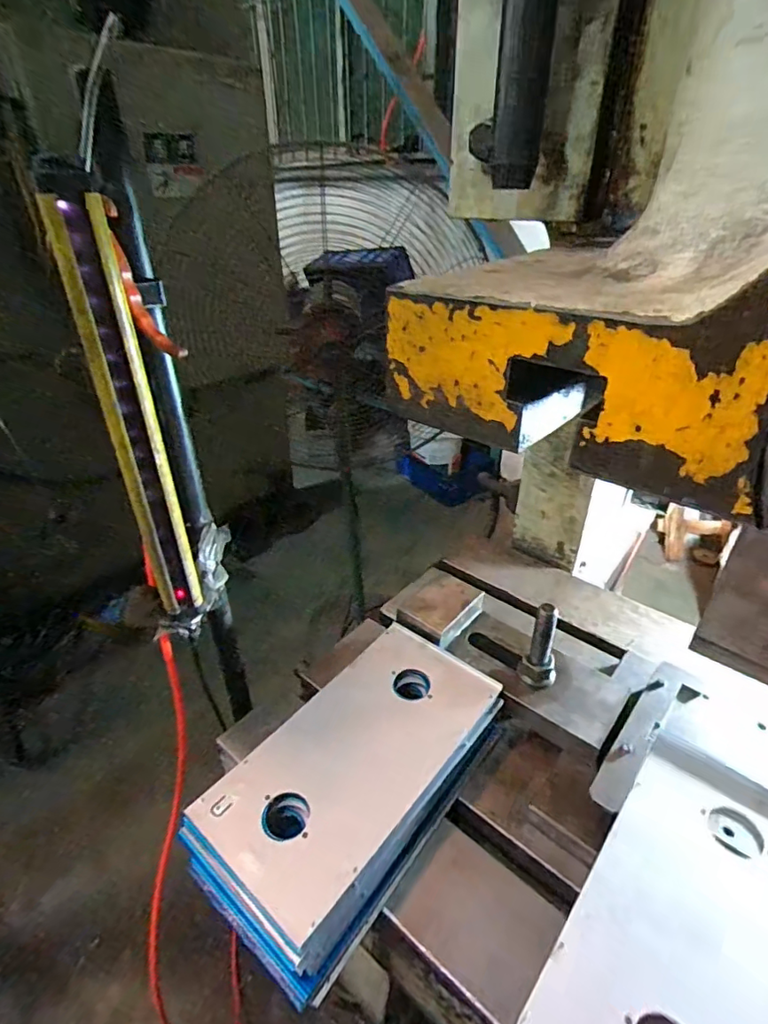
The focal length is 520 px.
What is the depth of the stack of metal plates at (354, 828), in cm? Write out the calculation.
Endpoints: (432, 644), (243, 943)
True size: about 33.4 cm
Size in pixels = sqrt((432 - 243)^2 + (943 - 644)^2) = 354 px
Distance from the camera = focal length * true size / size in pixels = 520 * 33.4 / 354 = 49.1 cm
